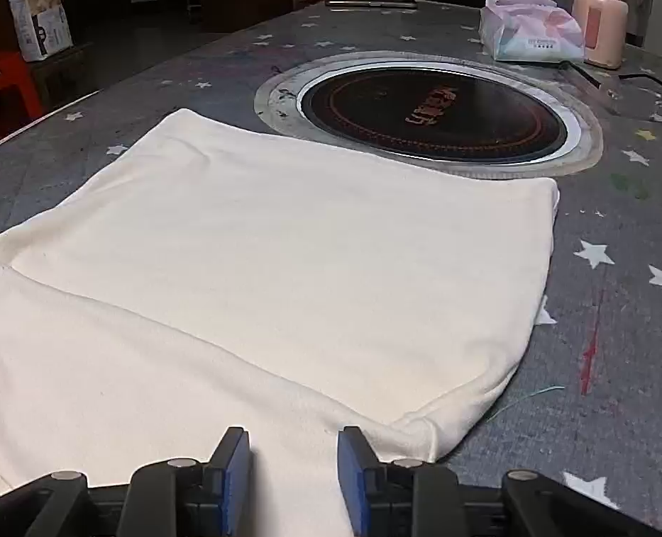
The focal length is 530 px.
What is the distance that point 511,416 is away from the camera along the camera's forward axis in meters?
0.19

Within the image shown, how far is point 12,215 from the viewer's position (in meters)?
0.31

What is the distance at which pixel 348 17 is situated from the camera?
0.78m

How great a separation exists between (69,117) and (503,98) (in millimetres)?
429

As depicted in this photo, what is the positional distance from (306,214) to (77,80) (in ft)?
7.48

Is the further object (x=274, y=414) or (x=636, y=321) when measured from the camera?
(x=636, y=321)

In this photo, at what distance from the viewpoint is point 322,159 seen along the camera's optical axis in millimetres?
342

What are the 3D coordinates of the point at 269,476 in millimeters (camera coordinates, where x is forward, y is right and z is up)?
(152, -18, -64)

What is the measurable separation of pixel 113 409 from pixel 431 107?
1.275 ft

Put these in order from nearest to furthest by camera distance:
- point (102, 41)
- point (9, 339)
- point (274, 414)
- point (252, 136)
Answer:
point (274, 414) → point (9, 339) → point (252, 136) → point (102, 41)

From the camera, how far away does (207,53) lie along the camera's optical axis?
0.62 m

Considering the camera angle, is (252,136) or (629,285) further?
(252,136)

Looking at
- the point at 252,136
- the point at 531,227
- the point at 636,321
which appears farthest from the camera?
the point at 252,136

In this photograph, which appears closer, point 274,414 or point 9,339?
point 274,414

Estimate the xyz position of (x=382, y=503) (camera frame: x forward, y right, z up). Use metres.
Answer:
(0.094, 0.010, -0.045)

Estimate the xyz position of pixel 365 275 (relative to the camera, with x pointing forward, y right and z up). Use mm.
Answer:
(248, 16, -3)

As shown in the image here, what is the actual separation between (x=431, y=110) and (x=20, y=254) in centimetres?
35.4

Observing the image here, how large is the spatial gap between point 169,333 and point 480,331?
12.9cm

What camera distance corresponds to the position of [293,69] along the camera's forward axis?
546 millimetres

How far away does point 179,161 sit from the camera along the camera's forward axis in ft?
1.13

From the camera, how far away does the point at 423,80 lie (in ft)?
1.72

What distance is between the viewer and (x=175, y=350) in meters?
0.20

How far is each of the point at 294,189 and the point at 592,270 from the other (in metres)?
0.18
